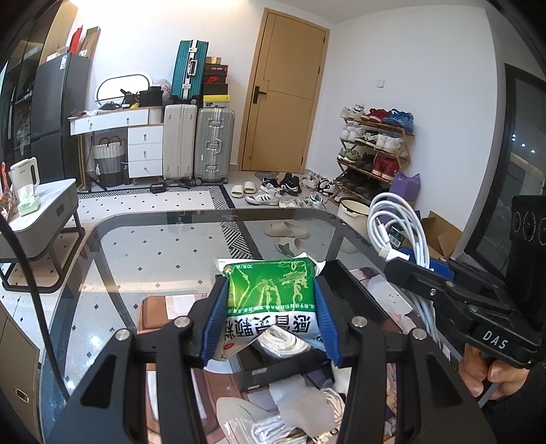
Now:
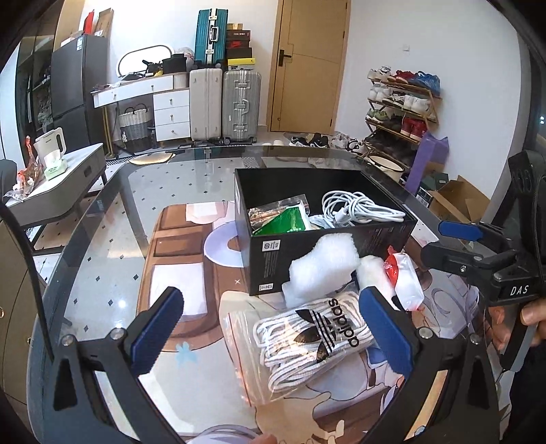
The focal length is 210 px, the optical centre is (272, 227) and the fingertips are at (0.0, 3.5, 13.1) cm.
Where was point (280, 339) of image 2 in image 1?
[275, 438]
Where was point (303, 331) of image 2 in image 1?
[292, 430]
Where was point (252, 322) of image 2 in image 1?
[249, 426]
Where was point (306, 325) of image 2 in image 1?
[294, 425]
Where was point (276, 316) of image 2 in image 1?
[269, 420]
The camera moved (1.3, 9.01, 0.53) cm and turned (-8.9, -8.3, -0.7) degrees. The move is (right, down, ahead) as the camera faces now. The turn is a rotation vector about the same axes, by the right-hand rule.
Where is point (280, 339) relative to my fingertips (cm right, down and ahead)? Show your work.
Match in image 1: (275, 438)
Lens distortion: too large to triangulate
Estimated depth ≈ 13.8 cm
Right of the camera ≈ 0.6 cm
Down from the camera ≈ 8.2 cm
From the fingertips = (right, down, depth) − fingertips = (0.6, 8.2, 13.8) − (0.0, 3.5, 13.1) = (0.6, 4.7, 0.7) cm
Between the fingers? no
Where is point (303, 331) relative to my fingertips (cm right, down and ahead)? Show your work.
Match in image 1: (292, 430)
Lens distortion: too large to triangulate
Estimated depth ≈ 14.2 cm
Right of the camera ≈ 2.4 cm
Down from the camera ≈ 7.7 cm
From the fingertips = (right, down, depth) − fingertips = (2.4, 7.7, 14.2) − (0.0, 3.5, 13.1) = (2.4, 4.2, 1.1) cm
Between the fingers? no
